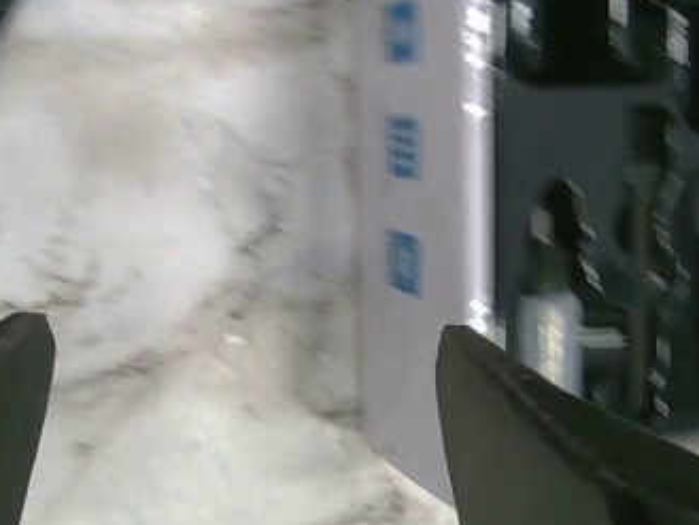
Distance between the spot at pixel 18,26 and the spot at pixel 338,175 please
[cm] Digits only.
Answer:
9.7
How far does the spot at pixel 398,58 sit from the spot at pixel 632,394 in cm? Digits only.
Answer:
10.9
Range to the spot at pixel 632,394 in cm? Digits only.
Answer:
23.2
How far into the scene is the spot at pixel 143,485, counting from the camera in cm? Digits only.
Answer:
23.1
